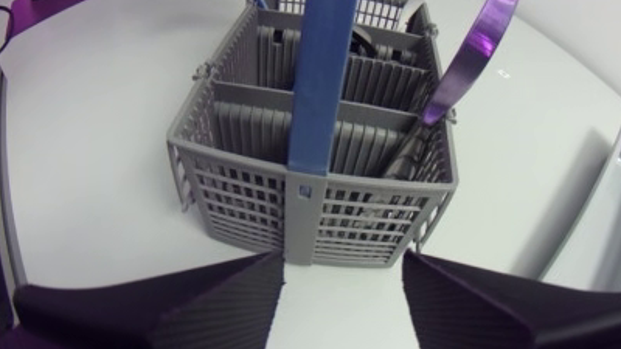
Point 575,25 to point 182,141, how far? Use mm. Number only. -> 730
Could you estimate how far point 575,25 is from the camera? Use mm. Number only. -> 511
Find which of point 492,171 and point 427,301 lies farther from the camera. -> point 492,171
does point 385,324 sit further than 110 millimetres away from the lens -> Yes
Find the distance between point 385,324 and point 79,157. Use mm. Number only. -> 318
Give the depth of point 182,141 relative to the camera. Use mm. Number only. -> 195
